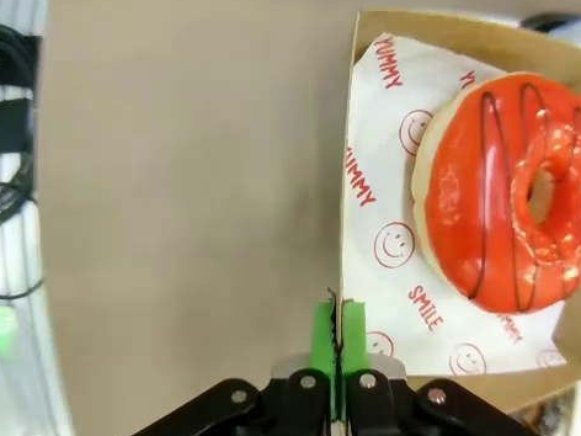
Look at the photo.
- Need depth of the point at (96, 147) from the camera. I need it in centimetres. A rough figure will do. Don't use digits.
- Thirty-one centimetres.
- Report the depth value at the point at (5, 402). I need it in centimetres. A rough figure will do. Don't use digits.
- Forty-one centimetres.
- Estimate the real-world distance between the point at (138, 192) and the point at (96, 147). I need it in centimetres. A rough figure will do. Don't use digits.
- Five centimetres.
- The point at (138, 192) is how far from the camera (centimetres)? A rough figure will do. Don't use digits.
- Thirty-one centimetres.
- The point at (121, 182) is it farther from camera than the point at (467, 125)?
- Yes.
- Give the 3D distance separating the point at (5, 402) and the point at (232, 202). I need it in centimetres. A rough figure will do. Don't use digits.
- Thirty-eight centimetres.
